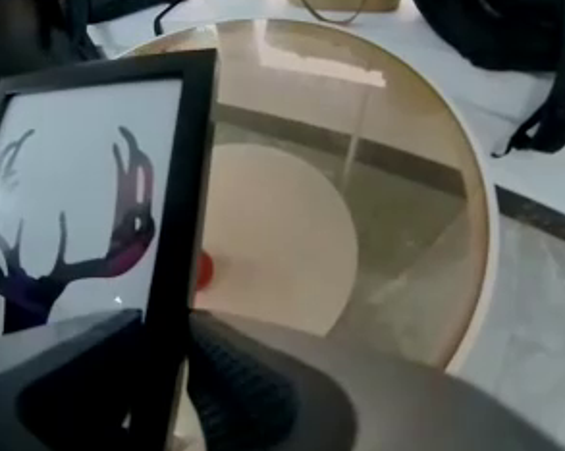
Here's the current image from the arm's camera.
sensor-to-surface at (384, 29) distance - 0.484 metres
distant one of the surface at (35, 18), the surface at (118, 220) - the surface at (35, 18)
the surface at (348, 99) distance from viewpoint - 0.437 metres
